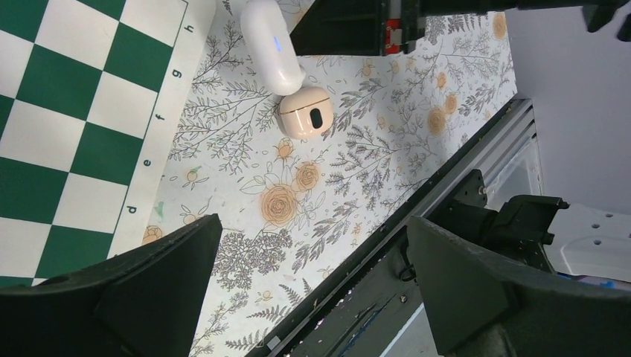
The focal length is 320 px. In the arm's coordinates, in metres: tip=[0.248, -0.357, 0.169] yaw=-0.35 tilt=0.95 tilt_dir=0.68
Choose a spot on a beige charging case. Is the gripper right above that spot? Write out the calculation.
Beige charging case: pixel (305, 105)
Where the gripper would land: (208, 188)
Error right in the image: about 0.082 m
Error up in the image: about 0.073 m
Image right, in the arm's axes = (cos(yaw), sin(yaw)) = (cos(-0.35), sin(-0.35)) = (0.939, -0.343)
Image up, in the arm's axes = (-sin(yaw), cos(yaw)) = (0.343, 0.939)
Move = error right * image right + error up * image up = 0.082 * (0.939, -0.343) + 0.073 * (0.343, 0.939) = (0.102, 0.040) m
New position = tip + move = (0.248, -0.357) + (0.102, 0.040) = (0.350, -0.317) m
Length of the move = sqrt(0.102^2 + 0.040^2) = 0.110 m
Lined up (within 0.02 m)? 0.110 >= 0.02, so no
